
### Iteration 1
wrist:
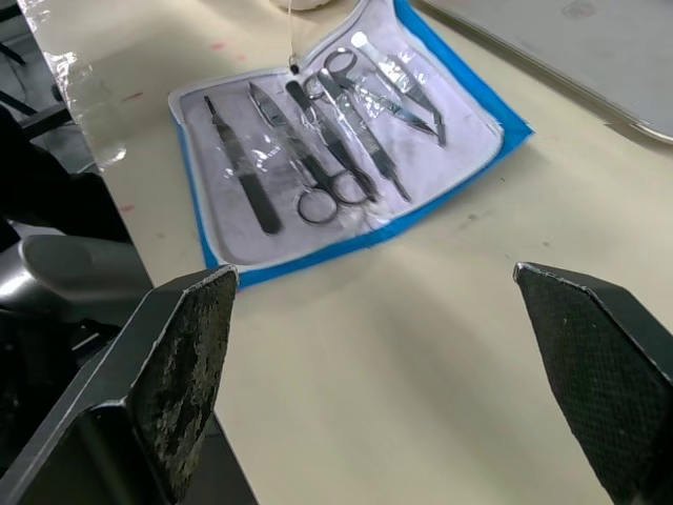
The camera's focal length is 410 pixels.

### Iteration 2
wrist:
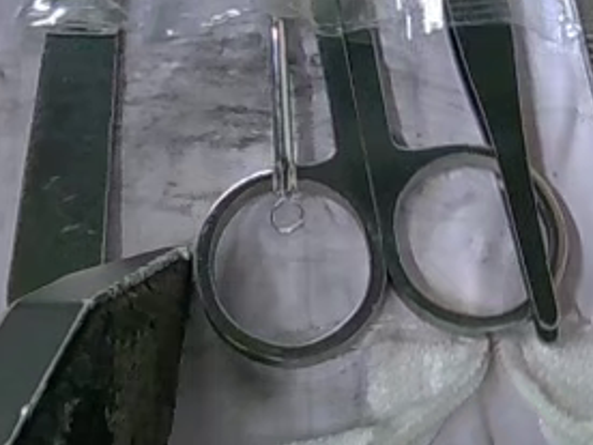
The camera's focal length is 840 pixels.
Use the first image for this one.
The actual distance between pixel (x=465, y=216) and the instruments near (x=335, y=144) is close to 9.0cm.
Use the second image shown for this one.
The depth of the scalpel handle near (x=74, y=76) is 11.6cm.
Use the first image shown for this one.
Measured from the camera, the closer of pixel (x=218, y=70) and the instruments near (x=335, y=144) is the instruments near (x=335, y=144).
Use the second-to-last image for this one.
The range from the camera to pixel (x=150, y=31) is 37.9cm.
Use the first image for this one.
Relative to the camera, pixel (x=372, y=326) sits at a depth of 19.2cm.
